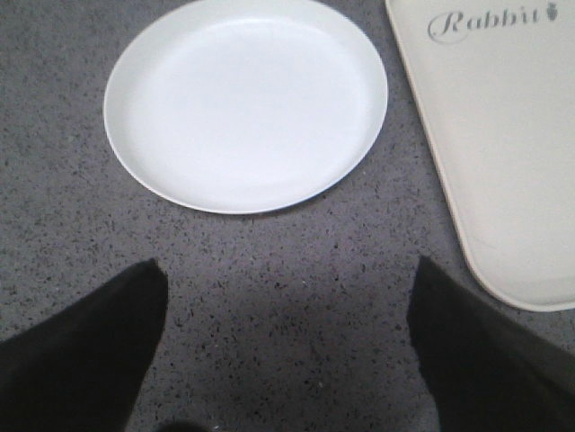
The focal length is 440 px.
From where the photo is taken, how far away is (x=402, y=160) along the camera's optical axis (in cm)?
28.1

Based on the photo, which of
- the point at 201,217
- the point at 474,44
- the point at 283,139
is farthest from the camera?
the point at 474,44

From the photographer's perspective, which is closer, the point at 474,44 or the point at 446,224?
the point at 446,224

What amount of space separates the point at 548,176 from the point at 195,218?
0.21 m

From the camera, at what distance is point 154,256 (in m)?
0.26

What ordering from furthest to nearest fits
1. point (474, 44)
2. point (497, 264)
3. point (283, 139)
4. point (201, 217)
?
point (474, 44) > point (283, 139) > point (201, 217) > point (497, 264)

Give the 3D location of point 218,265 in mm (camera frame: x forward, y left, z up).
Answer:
(255, 40, -40)

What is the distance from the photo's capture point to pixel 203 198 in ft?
0.88

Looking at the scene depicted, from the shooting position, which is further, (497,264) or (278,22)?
(278,22)

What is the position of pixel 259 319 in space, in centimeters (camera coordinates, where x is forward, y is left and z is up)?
(23.9, 1.6, -6.6)

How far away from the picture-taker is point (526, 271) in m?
0.24

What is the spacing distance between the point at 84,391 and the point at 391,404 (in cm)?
17.6

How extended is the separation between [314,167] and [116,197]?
0.417ft

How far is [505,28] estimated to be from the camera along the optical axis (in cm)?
32.2

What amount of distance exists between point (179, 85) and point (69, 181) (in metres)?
0.10

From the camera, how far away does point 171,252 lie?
260 millimetres

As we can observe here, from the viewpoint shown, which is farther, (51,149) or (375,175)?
(51,149)

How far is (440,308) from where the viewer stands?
0.320 feet

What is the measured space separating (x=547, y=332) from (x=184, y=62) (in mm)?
286

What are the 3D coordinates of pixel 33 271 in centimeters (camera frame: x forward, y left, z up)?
(25.9, 14.8, -4.4)

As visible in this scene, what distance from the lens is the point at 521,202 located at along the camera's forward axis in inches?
10.20

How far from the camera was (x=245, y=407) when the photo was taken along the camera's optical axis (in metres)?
0.22
